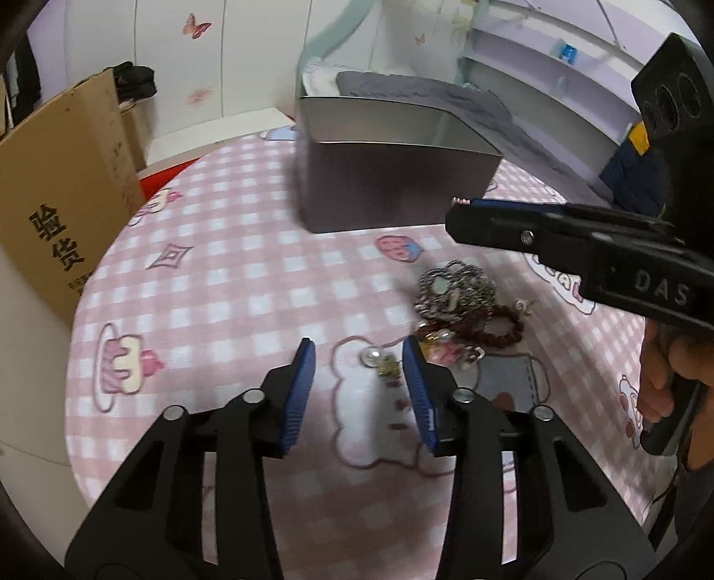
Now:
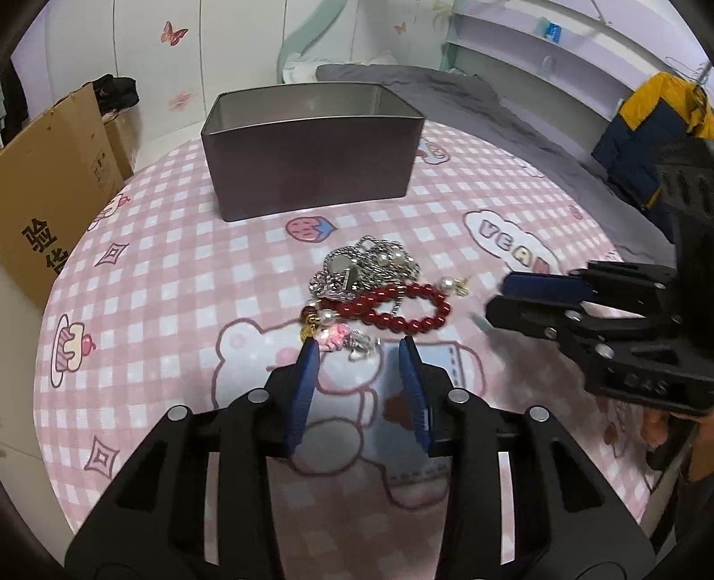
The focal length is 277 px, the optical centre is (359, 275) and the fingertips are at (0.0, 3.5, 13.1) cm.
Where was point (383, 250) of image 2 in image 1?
[473, 274]
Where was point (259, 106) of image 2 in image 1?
[338, 117]
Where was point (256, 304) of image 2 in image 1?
[365, 321]
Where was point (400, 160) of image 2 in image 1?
[477, 191]
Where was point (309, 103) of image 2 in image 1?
[385, 121]
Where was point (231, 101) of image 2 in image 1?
[311, 109]
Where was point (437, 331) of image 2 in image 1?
[517, 345]
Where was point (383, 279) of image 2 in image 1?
[476, 300]
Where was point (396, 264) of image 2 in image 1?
[483, 287]
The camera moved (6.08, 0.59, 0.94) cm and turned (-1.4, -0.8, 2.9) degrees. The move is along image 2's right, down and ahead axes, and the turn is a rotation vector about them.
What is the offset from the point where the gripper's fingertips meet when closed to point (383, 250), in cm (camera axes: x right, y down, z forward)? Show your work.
In image 1: (473, 274)
Lens distortion: small
With the camera's turn undone = (473, 274) rotated by (1.4, 0.8, -2.9) degrees = (477, 261)
Shift in x = 477 - 383 = 94 px
Pixels from centre = 477 - 359 = 118 px
Depth = (focal length · move right - pixels from centre · move ahead) / shift = (277 · 6.08 - 118 · 0.94) / 94 = (1684.16 - 110.92) / 94 = 1573.24 / 94 = 16.7 cm
Right of the camera = (x - centre x) · depth / focal length = (383 - 359) · 16.7 / 277 = 1.4 cm
Down from the camera = (y - centre y) · depth / focal length = (250 - 275) · 16.7 / 277 = -1.5 cm
Offset = (right, down, depth) - fingertips = (1.4, -1.5, 16.7) - (0.0, 3.5, 13.1) = (1.4, -5.0, 3.6) cm
Between the fingers? no
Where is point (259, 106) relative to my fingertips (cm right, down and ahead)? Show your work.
In image 1: (338, 117)
Lens distortion: too large to triangulate
Depth by eye ≈ 19.1 cm
Right of the camera ≈ -8.4 cm
Down from the camera ≈ -14.3 cm
Offset = (right, down, depth) - fingertips = (-8.4, -14.3, 19.1) - (0.0, 3.5, 13.1) = (-8.4, -17.8, 6.0) cm
Between the fingers? no
